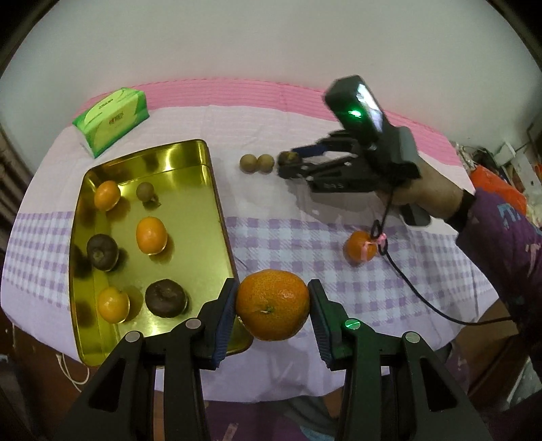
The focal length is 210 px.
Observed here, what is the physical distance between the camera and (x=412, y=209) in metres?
0.226

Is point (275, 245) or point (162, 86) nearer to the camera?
point (275, 245)

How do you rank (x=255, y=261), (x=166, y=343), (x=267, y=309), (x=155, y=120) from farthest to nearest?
(x=155, y=120) > (x=255, y=261) > (x=267, y=309) > (x=166, y=343)

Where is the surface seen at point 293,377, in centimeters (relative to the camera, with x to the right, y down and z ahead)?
(2.2, 15.0, 17.4)

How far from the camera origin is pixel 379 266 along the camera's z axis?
248 millimetres

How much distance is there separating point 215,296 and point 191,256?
51 millimetres

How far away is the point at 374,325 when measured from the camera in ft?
0.692

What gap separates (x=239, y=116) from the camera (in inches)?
13.13

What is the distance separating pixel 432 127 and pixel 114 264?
891 millimetres

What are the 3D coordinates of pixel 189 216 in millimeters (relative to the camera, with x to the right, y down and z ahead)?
(-98, -16, 233)

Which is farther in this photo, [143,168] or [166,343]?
[143,168]

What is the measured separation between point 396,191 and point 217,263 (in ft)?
0.682

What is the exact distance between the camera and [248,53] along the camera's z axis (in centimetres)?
35.1

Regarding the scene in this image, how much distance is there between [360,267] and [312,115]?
31.2 centimetres

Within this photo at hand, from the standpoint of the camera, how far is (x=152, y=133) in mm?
287

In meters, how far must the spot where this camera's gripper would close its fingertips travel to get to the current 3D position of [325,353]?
0.063

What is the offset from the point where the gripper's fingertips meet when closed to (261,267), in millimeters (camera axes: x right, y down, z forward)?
(-12, 5, 91)

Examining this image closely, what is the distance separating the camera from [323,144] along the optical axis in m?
0.263

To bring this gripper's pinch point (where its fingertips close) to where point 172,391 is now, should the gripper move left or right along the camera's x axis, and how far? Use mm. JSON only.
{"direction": "left", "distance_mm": 28}

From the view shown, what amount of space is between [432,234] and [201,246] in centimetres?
37.8

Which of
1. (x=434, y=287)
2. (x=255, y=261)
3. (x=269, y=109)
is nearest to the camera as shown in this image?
(x=255, y=261)

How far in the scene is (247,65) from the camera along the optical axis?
0.382 meters

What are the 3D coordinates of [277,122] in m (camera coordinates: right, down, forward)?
(0.009, -0.194, 0.342)

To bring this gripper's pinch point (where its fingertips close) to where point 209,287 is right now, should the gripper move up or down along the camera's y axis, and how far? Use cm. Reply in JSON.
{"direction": "down", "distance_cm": 2.4}

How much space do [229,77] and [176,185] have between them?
0.354 metres

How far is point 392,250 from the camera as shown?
0.263 m
